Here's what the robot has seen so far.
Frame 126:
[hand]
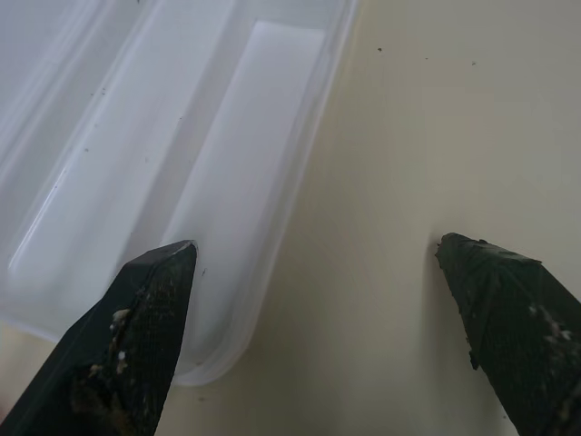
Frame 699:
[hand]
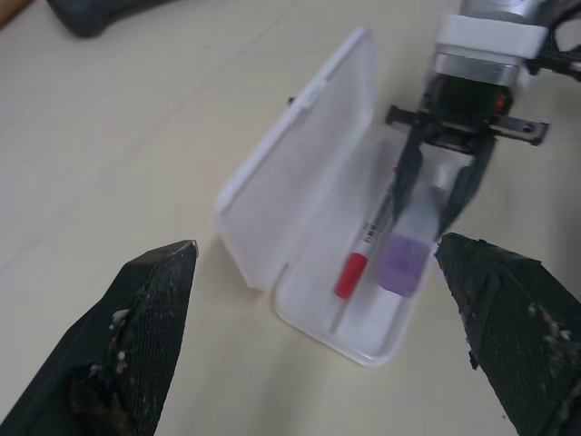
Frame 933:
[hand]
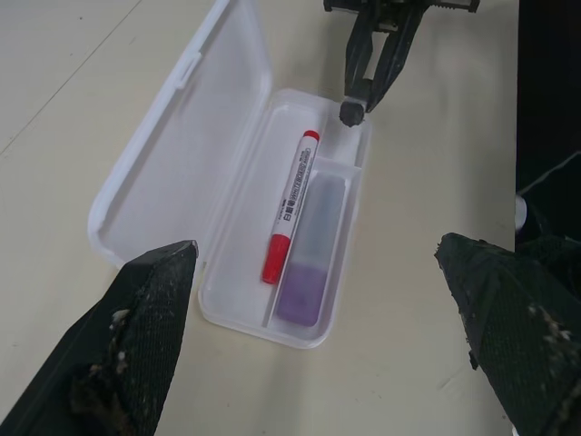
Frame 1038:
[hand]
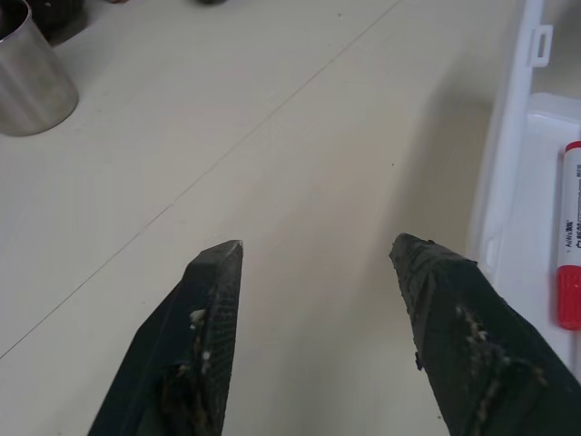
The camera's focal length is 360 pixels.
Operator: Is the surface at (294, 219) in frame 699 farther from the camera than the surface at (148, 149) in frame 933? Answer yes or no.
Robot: Yes.
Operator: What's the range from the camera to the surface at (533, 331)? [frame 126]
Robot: 6.4 centimeters.
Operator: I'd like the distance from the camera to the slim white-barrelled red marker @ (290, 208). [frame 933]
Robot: 25.0 centimeters.
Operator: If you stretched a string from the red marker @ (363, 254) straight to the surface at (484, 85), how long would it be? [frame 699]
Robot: 12.8 centimeters.
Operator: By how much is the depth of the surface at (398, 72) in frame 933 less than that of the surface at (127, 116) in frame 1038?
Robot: 4.7 centimeters.
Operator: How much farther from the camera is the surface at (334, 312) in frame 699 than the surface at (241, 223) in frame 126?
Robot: 13.0 centimeters.
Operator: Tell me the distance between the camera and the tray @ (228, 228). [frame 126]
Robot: 11.5 centimeters.
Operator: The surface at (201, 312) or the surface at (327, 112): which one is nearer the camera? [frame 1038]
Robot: The surface at (201, 312).
